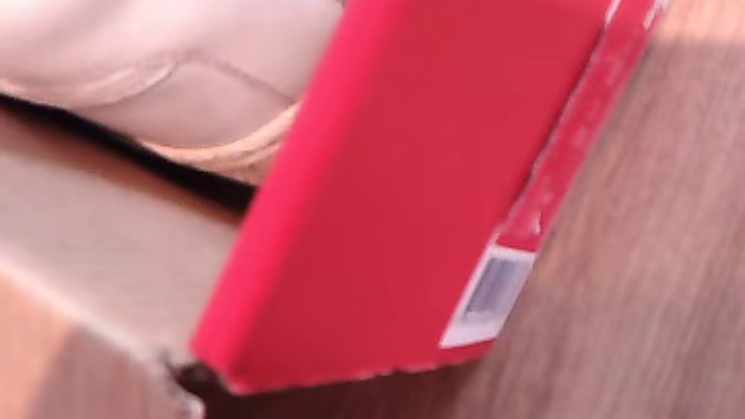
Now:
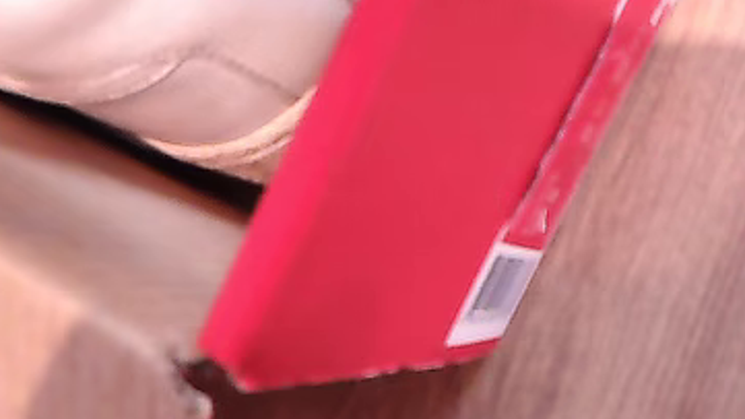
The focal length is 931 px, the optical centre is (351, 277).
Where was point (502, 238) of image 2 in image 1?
[495, 240]
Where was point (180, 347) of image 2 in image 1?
[173, 350]
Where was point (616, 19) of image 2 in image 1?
[607, 22]
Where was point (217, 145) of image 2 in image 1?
[214, 148]
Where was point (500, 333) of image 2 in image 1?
[494, 334]
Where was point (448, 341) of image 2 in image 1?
[442, 343]
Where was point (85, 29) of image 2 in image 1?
[81, 34]
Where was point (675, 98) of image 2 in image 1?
[669, 100]
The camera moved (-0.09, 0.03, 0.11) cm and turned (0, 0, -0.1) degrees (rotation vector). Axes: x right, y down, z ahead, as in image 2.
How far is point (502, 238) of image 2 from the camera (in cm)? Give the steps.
Same point in image 1: (495, 240)
Lens distortion: small
Without the rotation = (495, 240) rotated by (0, 0, 0.1) degrees = (495, 240)
Parallax in x = 495 - 502 = -7 px, too small to triangulate
Depth ≈ 15.9 cm
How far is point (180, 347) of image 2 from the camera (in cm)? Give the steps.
Same point in image 1: (173, 350)
Lens distortion: small
Without the rotation = (173, 350) rotated by (0, 0, 0.1) degrees = (173, 350)
Parallax in x = 173 - 180 = -7 px, too small to triangulate
Depth ≈ 10.2 cm
